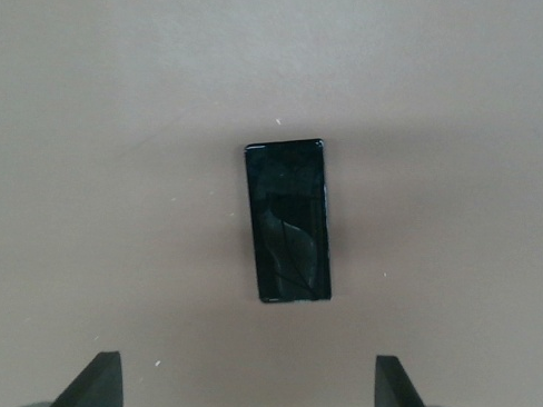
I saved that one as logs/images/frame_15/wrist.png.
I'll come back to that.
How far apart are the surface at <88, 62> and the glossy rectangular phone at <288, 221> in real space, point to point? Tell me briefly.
Somewhere around 23.0 centimeters.
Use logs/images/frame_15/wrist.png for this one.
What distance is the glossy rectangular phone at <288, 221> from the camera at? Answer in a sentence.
I'd say 40.6 centimeters.
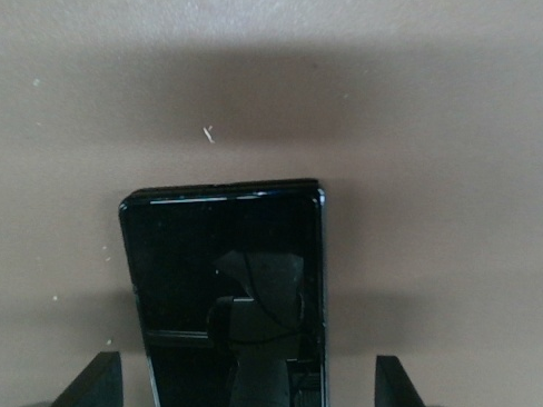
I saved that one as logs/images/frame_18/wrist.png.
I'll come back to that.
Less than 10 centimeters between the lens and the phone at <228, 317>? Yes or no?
no
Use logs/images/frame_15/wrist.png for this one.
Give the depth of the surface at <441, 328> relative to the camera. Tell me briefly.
Depth: 43.6 centimeters.
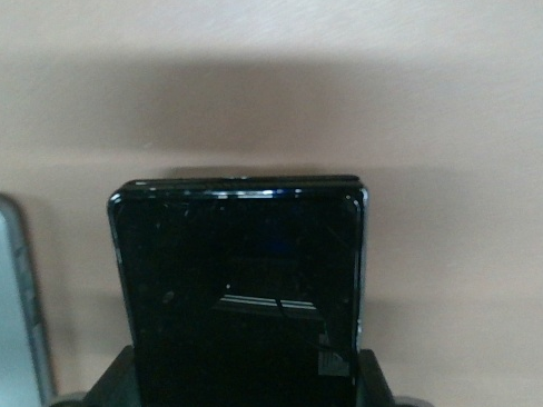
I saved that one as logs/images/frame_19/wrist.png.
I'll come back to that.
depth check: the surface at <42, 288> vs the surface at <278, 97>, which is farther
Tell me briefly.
Probably the surface at <42, 288>.
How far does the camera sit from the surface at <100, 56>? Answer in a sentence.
It's 14.1 centimeters away.
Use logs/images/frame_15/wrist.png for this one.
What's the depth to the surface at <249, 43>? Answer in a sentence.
The depth is 37.6 centimeters.
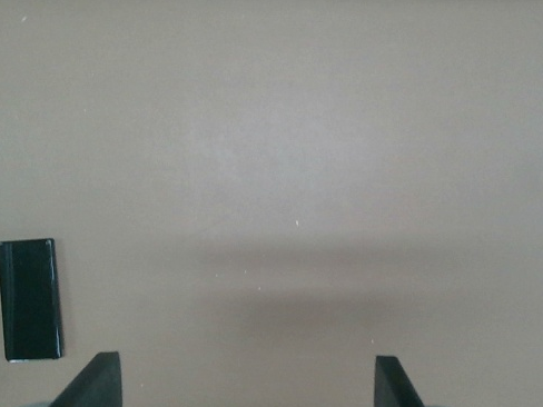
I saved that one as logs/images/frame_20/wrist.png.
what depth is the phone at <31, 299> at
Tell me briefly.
About 56.0 centimeters from the camera.
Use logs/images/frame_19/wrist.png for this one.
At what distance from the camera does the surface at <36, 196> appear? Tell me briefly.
15.7 centimeters, roughly.
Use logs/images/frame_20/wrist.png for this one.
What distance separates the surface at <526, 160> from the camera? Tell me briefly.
Roughly 53.3 centimeters.
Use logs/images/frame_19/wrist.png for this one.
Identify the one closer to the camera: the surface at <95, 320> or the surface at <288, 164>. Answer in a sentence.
The surface at <288, 164> is closer to the camera.
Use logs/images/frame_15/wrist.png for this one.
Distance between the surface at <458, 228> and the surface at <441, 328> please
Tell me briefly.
~10.8 centimeters
